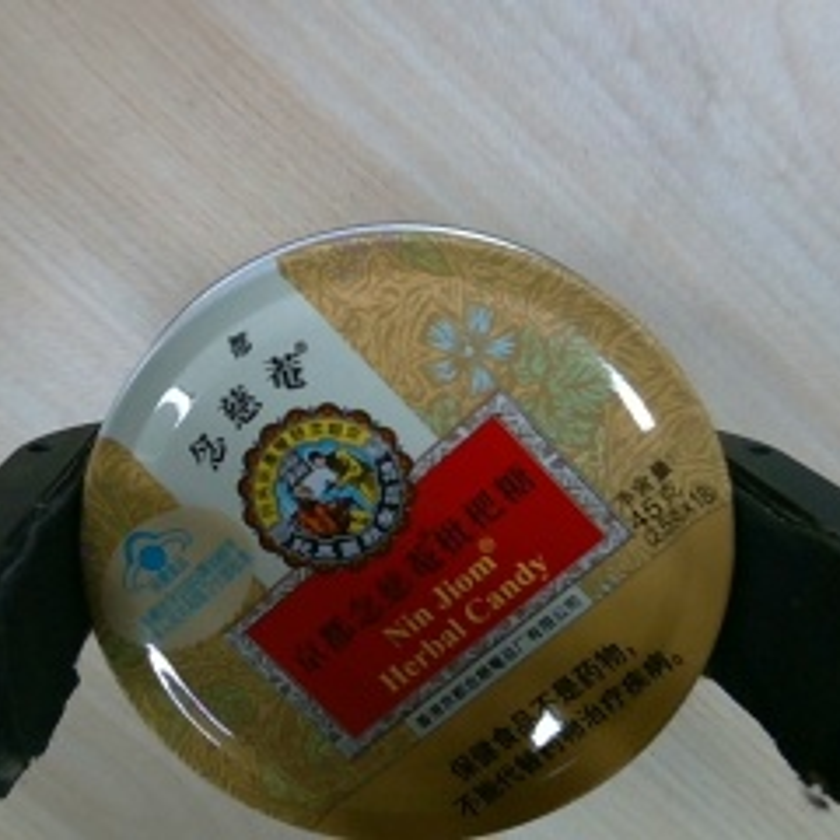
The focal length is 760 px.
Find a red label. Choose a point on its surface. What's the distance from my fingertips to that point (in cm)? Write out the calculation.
Where the fingertips would meet: pixel (377, 463), depth: about 11.2 cm
Red label: pixel (383, 621), depth: about 7.3 cm
Ahead = object depth - fingertip depth = 7.3 - 11.2 = -3.9 cm
Right of the fingertips: about -0.2 cm
Down from the fingertips: about 1.3 cm
Straight-line distance = sqrt(ahead^2 + right^2 + down^2) = sqrt((-3.9)^2 + (-0.2)^2 + 1.3^2) = 4.1 cm
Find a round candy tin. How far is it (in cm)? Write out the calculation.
Position in the image: (407, 526)
Edges: (85, 530), (729, 530)
Apparent span = 729 - 85 = 644 px
Actual span: about 6.3 cm
Distance = focal length * actual span / apparent span = 760 * 6.3 / 644 = 7.4 cm
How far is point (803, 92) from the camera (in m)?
0.122
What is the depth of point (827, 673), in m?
0.066
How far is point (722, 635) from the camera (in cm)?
8.0
